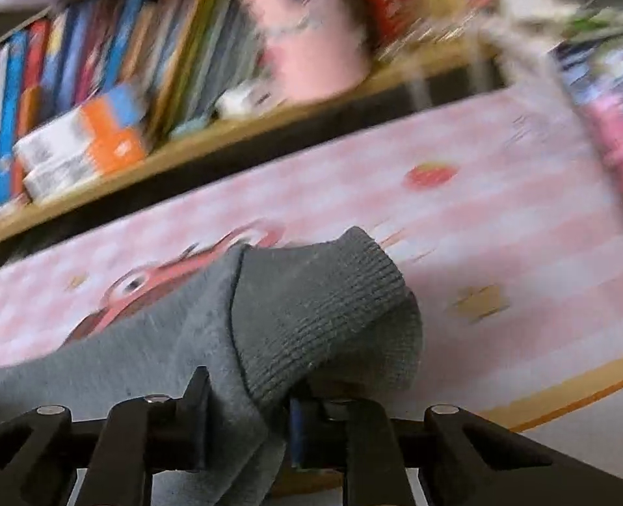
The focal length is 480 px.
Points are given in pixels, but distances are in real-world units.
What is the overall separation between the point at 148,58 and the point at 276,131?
167mm

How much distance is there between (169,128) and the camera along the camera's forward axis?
504 millimetres

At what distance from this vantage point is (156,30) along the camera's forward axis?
0.465 metres

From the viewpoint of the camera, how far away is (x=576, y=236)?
0.764 ft

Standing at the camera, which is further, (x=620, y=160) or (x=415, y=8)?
(x=415, y=8)

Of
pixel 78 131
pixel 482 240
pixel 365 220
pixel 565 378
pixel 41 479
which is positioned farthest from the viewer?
pixel 78 131

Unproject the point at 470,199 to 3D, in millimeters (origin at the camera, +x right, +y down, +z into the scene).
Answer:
(100, -33, 292)

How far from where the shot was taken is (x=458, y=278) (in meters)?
0.240

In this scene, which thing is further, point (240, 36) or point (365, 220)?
point (240, 36)

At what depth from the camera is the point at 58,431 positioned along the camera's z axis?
0.073m

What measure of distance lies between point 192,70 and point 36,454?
0.483 m

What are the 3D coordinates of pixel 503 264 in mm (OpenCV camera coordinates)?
(99, 5, 236)

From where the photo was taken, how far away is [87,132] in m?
0.454

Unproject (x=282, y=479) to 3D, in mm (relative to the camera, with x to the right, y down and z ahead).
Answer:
(-9, 88, 175)

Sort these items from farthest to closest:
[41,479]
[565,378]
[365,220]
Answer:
[365,220] → [565,378] → [41,479]

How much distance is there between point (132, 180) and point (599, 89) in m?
0.429

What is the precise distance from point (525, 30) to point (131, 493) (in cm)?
37.7

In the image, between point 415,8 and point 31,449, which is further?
point 415,8

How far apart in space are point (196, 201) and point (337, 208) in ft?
0.517

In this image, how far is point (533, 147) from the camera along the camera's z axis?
32.0 centimetres

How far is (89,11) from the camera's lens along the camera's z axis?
17.20 inches

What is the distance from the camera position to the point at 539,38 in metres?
0.289

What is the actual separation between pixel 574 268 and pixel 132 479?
22.1 centimetres
